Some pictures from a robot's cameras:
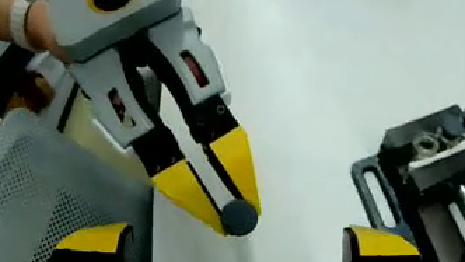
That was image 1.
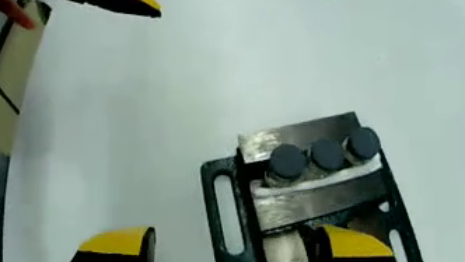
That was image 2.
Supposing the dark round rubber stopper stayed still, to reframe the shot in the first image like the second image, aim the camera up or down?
down

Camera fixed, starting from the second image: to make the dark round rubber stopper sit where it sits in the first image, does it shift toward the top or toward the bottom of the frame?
toward the bottom

